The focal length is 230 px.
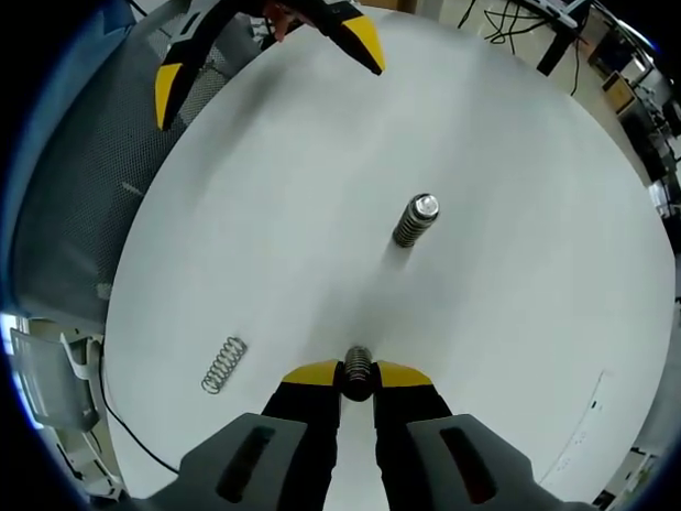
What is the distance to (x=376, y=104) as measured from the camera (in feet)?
0.59

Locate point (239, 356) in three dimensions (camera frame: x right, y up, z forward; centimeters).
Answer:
(-7.2, -7.0, 14.3)

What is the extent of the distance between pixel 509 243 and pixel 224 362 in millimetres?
235

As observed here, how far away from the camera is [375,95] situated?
0.598 feet

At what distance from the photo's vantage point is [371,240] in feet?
0.51

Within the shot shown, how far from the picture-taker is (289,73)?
19.8 cm

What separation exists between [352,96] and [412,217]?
0.509 feet

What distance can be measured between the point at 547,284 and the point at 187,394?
0.32m

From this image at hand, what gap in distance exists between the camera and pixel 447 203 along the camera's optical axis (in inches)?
6.19

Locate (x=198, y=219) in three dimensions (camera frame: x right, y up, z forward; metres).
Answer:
(-0.121, 0.031, 0.170)

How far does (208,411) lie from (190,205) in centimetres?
17.8

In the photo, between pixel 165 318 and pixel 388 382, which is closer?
pixel 388 382

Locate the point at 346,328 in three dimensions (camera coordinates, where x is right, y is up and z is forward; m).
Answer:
(0.003, -0.048, 0.147)

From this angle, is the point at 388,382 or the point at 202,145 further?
the point at 202,145

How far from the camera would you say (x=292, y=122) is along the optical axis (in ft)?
0.59

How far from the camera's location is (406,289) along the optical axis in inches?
5.84

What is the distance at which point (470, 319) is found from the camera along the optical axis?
0.14 metres

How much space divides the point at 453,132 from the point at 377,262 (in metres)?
0.14

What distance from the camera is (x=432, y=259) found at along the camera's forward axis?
0.494ft

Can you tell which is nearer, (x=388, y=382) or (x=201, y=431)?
(x=388, y=382)

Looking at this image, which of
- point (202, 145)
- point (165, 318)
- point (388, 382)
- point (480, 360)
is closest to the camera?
point (388, 382)

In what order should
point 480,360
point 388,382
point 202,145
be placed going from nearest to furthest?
point 388,382, point 480,360, point 202,145

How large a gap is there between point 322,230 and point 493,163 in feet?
0.52
